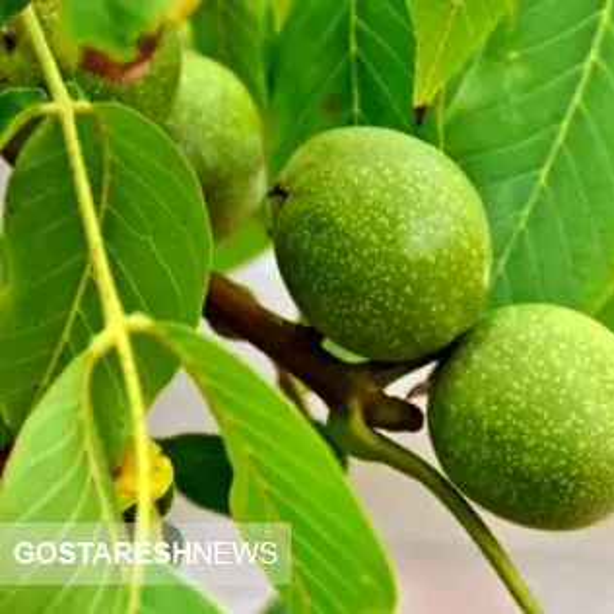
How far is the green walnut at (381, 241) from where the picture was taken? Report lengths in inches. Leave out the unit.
19.5
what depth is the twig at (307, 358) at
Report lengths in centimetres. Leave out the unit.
51.0
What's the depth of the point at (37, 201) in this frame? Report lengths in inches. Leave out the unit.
18.4
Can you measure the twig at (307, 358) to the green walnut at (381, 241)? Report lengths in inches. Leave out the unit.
1.2
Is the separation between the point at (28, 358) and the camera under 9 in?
no
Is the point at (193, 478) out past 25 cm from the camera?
yes
